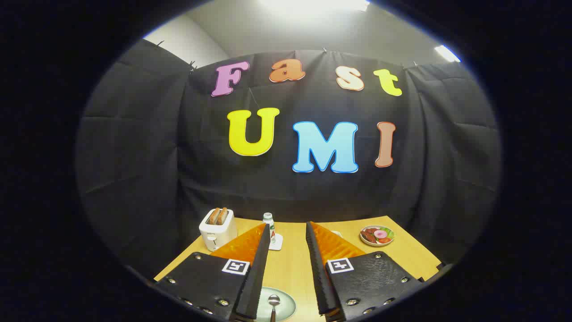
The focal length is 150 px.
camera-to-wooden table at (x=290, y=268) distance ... 414 mm
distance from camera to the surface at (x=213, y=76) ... 656 mm
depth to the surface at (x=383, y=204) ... 774 mm
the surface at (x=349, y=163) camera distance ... 735 mm
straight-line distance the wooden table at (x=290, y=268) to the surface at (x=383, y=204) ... 718 mm
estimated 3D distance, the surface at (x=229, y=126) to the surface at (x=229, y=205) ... 515 mm
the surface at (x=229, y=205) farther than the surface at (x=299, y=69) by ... 153 mm
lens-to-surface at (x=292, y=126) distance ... 713 mm
